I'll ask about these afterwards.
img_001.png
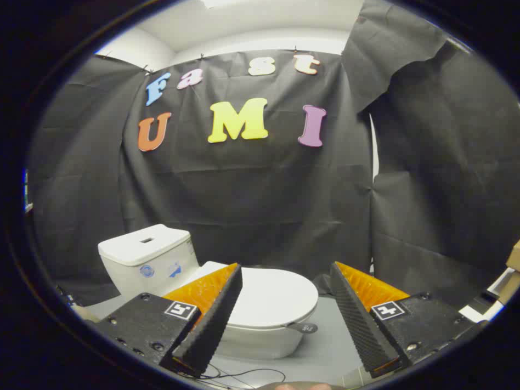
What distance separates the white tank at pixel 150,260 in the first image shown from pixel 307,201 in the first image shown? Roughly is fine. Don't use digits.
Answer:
Ninety-five centimetres.
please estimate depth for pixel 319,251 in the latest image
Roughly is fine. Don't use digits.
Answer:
One hundred ten centimetres.
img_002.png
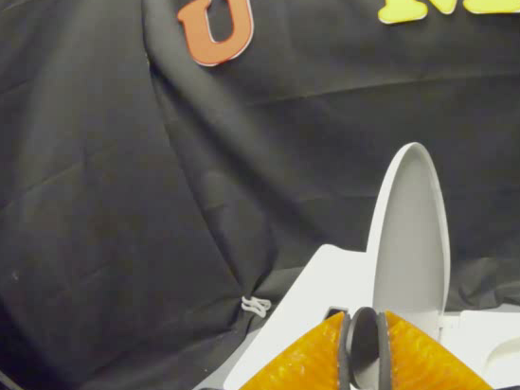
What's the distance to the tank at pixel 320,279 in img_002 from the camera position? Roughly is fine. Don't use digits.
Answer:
Fifty centimetres.
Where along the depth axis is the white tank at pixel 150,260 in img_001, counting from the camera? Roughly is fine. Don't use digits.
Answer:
Forty-two centimetres.
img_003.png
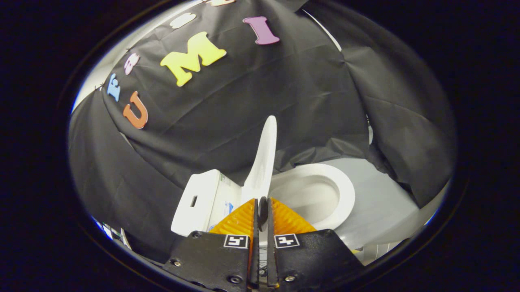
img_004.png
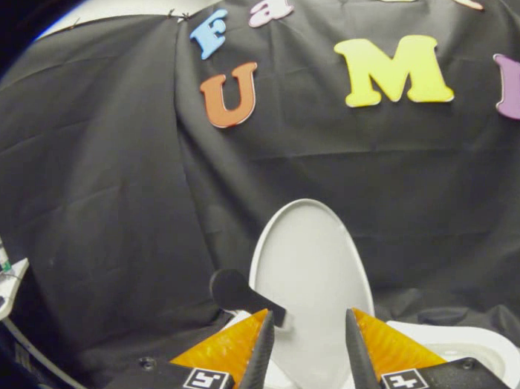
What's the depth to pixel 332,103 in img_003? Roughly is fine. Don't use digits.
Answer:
Eighty centimetres.
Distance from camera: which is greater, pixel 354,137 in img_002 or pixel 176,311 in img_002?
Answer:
Pixel 176,311 in img_002.
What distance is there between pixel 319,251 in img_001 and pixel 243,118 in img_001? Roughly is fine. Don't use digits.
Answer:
One hundred fifteen centimetres.
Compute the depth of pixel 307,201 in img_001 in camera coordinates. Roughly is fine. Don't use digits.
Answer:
One hundred ten centimetres.
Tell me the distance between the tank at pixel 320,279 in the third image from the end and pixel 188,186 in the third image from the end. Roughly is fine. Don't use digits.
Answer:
Ninety-four centimetres.
